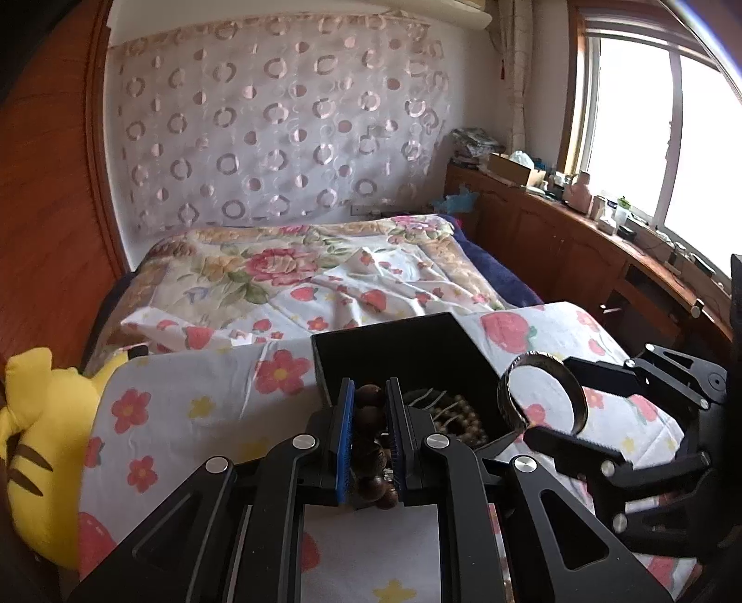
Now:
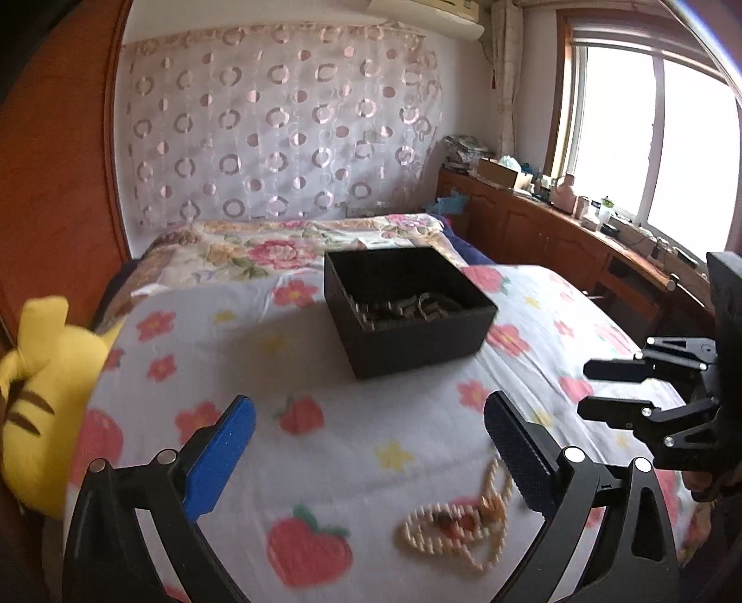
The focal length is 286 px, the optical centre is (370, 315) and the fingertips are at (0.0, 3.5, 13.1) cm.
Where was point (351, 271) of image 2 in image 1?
[345, 353]
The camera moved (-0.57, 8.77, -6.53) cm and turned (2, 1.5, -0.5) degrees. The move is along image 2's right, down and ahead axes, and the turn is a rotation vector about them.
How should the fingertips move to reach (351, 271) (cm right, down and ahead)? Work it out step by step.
Match in image 1: (345, 353)
Lens distortion: small
Without the rotation = (345, 353) rotated by (-2, -1.5, 0.5) degrees = (337, 363)
Parallax in y = 363 - 271 = 92 px
Pixels from centre = 363 - 315 = 48 px
Depth = (focal length × move down - pixels from centre × move ahead) / parallax = (286 × 8.77 - 48 × (-6.53)) / 92 = (2508.22 - (-313.44)) / 92 = 2821.66 / 92 = 30.7 cm
Right of the camera = (x - centre x) × depth / focal length = (351 - 370) × 30.7 / 286 = -2.0 cm
Down from the camera = (y - centre y) × depth / focal length = (271 - 315) × 30.7 / 286 = -4.7 cm
From the fingertips = (right, down, depth) - fingertips = (-2.0, -4.7, 30.7) - (0.0, 3.5, 13.1) = (-2.0, -8.2, 17.6) cm
Between the fingers? no
